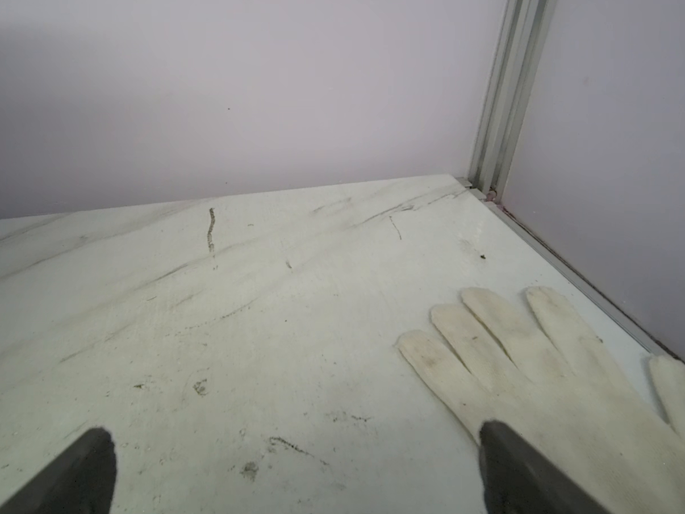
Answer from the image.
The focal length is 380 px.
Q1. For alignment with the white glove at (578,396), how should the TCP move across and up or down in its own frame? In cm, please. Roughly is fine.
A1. Right 16 centimetres; down 9 centimetres.

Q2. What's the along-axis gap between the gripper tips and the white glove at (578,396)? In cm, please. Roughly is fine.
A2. 9 centimetres.

